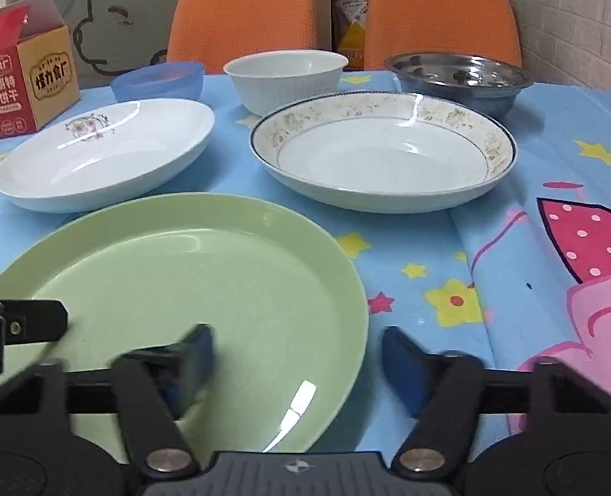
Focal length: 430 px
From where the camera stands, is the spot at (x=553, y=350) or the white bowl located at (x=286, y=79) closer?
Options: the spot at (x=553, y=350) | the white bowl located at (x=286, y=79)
the spot at (x=553, y=350)
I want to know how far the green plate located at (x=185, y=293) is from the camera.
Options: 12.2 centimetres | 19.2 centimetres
19.2 centimetres
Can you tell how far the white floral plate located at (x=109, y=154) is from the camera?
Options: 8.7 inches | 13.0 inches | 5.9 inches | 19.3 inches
13.0 inches
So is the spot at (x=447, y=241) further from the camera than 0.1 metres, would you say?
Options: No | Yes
Yes
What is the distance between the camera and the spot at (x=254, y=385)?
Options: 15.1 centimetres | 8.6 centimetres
15.1 centimetres
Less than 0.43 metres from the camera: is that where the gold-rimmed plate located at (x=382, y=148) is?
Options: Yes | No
Yes
